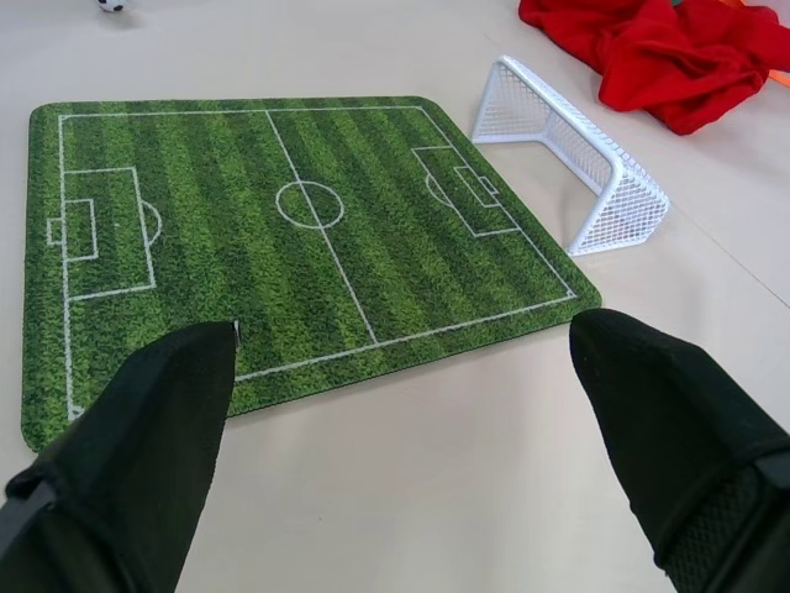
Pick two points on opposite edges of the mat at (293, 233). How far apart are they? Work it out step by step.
Actual size ≈ 24.0 cm
Endpoints: (25, 280), (515, 195)
Size in the image = √((515 - 25)² + (280 - 195)²) = 497 px
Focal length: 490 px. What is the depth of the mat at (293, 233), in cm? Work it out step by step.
Depth = focal length · actual size / size in the image = 490 · 24.0 / 497 = 23.7 cm
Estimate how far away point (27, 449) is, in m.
0.143
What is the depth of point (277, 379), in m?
0.174
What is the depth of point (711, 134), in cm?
41.4
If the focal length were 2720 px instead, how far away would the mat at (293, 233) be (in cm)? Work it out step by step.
Depth = focal length · actual size / size in the image = 2720 · 24.0 / 497 = 131.3 cm
